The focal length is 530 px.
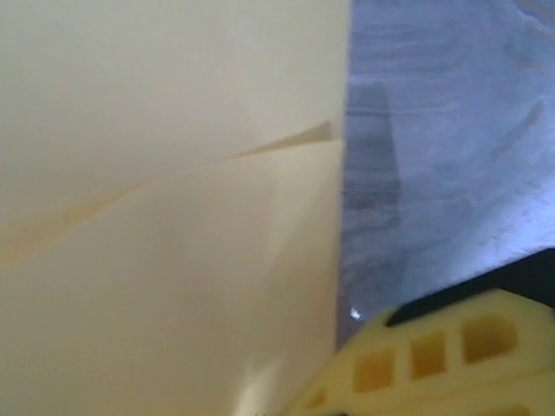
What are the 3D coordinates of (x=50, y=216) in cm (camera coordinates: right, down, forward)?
(-3.0, 0.1, 6.7)

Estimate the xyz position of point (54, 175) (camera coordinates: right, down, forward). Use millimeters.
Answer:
(-28, -4, 66)

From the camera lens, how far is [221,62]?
0.253ft

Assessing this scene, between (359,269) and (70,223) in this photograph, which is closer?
(70,223)

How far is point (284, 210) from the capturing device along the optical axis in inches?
3.73

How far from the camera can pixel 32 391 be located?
71mm

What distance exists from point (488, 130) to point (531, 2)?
0.030 metres

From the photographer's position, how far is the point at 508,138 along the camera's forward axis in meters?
0.140

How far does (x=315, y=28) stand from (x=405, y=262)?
0.062 m

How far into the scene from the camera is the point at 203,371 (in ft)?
0.306

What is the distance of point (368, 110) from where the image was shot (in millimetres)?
102

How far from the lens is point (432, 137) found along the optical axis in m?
0.118

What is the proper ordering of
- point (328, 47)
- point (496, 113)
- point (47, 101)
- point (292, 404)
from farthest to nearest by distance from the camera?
1. point (496, 113)
2. point (292, 404)
3. point (328, 47)
4. point (47, 101)

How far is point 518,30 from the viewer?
126 millimetres

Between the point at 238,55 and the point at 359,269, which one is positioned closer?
the point at 238,55

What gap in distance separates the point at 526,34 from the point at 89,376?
121 millimetres

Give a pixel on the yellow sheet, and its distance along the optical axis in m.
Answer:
[81,197], 0.069 m
